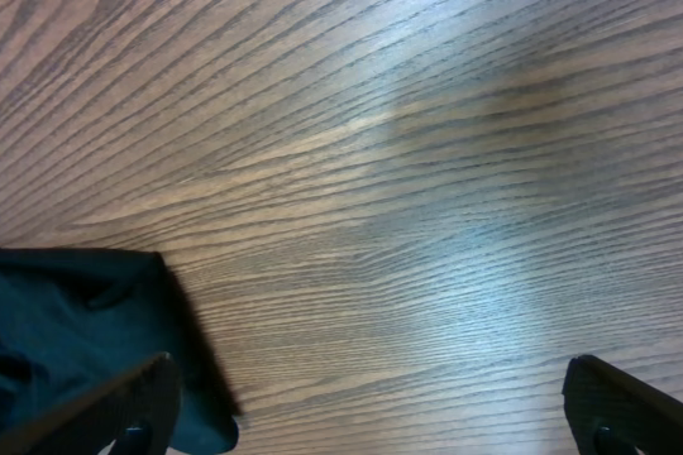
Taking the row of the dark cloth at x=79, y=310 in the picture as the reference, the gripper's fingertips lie below it.
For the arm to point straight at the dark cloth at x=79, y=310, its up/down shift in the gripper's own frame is 10 centimeters down.
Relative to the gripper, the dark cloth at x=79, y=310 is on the left.
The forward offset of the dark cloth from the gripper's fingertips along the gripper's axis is 16 centimeters.
